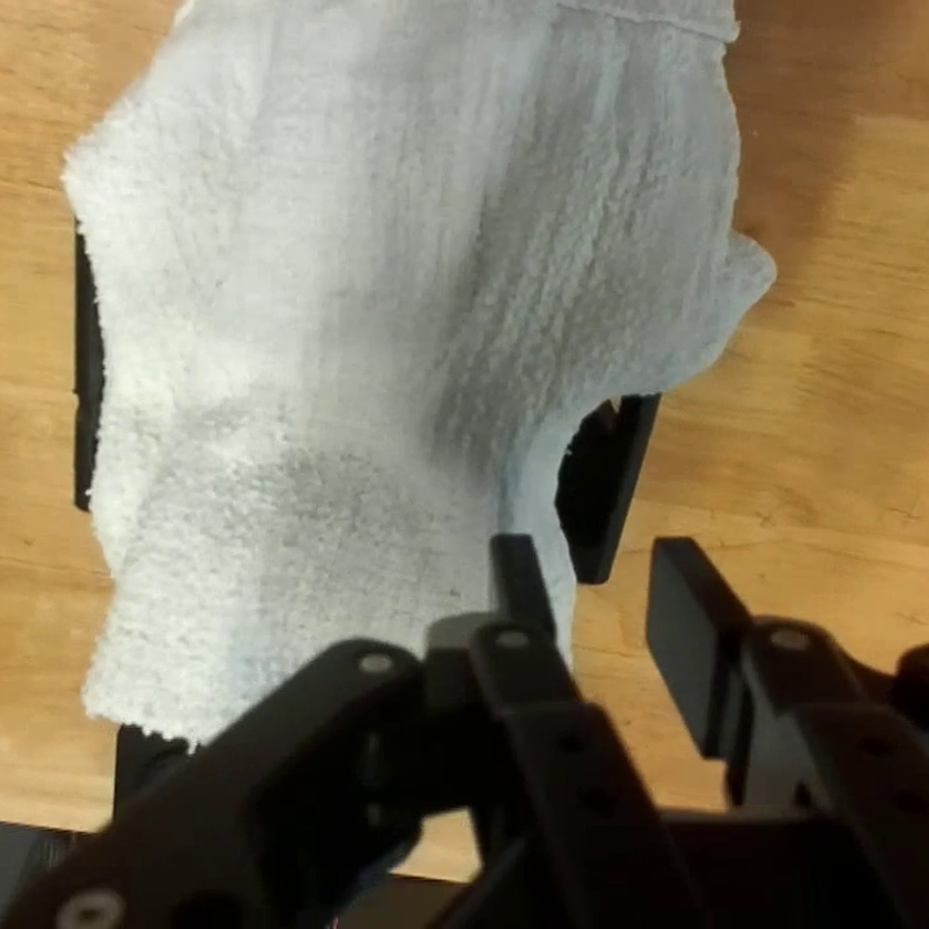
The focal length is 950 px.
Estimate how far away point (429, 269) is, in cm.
18.3
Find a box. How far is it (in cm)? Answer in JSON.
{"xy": [608, 496], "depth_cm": 23.1}
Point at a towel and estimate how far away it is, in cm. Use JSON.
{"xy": [369, 310], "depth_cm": 18.4}
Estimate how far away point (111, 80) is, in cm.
31.3
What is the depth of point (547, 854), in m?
0.081
